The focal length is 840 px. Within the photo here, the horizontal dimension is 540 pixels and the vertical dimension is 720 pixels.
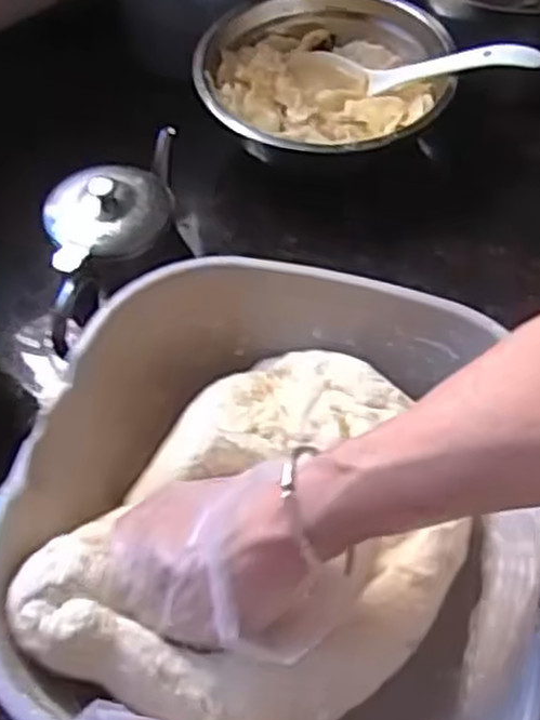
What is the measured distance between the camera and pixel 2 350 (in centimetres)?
57.6

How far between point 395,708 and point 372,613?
8.8 cm

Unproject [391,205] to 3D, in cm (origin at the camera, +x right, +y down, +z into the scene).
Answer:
(8.9, -11.3, 59.8)

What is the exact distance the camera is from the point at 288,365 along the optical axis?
18.29 inches

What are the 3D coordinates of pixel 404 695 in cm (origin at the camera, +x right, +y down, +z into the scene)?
(7.1, 17.4, 44.9)

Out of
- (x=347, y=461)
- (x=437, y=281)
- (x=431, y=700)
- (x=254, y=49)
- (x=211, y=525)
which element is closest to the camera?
(x=347, y=461)

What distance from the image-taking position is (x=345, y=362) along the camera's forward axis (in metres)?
0.45

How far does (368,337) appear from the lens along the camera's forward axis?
47.0 centimetres

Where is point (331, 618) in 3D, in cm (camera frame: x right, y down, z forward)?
(2.9, 11.6, 38.7)

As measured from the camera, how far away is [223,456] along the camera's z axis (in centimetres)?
42.1

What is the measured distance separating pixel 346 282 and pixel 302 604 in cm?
16.6

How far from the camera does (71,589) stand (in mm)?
375

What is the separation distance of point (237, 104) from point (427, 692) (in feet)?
1.34

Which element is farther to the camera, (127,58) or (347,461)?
(127,58)

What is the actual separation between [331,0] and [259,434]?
402 mm

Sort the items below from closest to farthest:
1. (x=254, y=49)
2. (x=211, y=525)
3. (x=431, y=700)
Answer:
(x=211, y=525) → (x=431, y=700) → (x=254, y=49)

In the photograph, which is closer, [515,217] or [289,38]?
[515,217]

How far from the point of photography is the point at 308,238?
0.60 m

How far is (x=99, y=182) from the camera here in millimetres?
475

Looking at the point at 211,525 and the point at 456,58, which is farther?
the point at 456,58

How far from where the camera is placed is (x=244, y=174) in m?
0.62
